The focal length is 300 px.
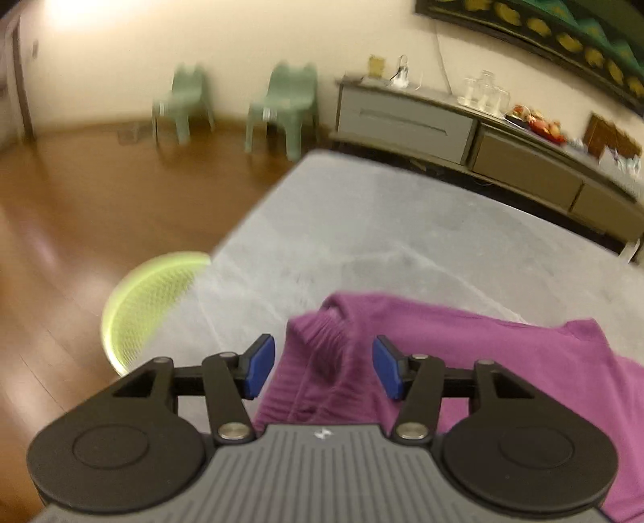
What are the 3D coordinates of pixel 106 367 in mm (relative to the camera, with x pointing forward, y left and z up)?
(676, 633, -269)

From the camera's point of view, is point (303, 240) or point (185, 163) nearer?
point (303, 240)

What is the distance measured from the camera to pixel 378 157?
1309 millimetres

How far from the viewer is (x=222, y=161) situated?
146.2 centimetres

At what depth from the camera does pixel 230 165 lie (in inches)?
56.49

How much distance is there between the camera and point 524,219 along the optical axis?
0.512m

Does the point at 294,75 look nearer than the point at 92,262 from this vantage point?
No

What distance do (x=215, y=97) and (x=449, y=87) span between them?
4.337 ft

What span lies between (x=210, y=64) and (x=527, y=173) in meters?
1.797

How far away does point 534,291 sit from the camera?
34.8 centimetres

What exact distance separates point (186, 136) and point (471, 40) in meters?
1.716

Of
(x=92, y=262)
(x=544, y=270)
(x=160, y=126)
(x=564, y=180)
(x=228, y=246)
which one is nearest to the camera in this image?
(x=228, y=246)

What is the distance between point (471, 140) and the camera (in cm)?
117.5

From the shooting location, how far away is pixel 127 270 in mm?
875

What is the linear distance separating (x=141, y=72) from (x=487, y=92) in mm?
2102

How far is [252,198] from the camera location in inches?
50.10

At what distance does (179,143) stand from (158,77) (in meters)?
0.510

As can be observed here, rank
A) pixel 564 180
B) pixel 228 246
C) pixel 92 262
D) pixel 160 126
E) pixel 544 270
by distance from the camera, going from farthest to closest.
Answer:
1. pixel 160 126
2. pixel 564 180
3. pixel 92 262
4. pixel 544 270
5. pixel 228 246

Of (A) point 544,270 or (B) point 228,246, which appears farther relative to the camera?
(A) point 544,270

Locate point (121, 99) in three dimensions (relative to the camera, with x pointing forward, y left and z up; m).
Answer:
(1.493, 1.437, 1.238)

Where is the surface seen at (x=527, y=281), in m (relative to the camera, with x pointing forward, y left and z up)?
(0.361, -0.289, -0.010)

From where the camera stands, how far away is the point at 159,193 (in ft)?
3.963

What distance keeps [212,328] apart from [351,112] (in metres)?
1.231
